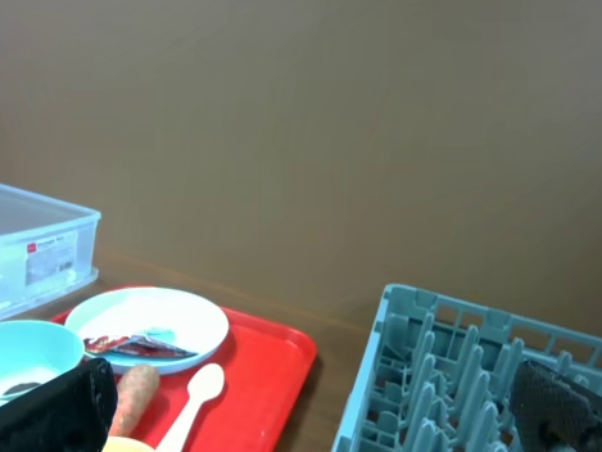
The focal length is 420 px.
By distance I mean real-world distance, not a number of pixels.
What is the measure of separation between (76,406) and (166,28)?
67.6 cm

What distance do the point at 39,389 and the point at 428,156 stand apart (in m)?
0.563

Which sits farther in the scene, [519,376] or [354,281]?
[354,281]

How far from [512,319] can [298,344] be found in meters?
0.283

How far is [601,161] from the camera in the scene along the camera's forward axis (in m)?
0.516

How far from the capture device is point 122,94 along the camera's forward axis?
688 millimetres

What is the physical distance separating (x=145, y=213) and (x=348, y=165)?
0.360 meters

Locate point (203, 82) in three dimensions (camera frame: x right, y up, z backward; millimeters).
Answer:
(-150, 220, -645)

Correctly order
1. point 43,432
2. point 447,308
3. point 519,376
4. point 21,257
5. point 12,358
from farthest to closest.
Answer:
point 447,308 > point 21,257 > point 12,358 > point 519,376 > point 43,432

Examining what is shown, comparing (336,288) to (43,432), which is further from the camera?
(336,288)

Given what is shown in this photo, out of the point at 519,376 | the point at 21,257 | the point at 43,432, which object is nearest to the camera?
the point at 43,432

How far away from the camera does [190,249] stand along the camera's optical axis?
0.711 metres

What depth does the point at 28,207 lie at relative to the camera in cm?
64.9

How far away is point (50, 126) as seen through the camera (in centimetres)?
73.9

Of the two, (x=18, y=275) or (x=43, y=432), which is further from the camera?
(x=18, y=275)

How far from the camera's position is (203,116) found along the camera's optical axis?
2.153 feet

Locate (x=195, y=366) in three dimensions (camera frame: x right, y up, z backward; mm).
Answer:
(-119, -159, -473)

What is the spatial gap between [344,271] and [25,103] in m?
0.632

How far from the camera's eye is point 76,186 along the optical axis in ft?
2.462

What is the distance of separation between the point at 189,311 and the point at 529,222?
0.481m

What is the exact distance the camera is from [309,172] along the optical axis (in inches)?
24.68

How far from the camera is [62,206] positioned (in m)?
0.630

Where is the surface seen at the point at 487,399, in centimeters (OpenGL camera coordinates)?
(17.9, -16.7, -39.1)
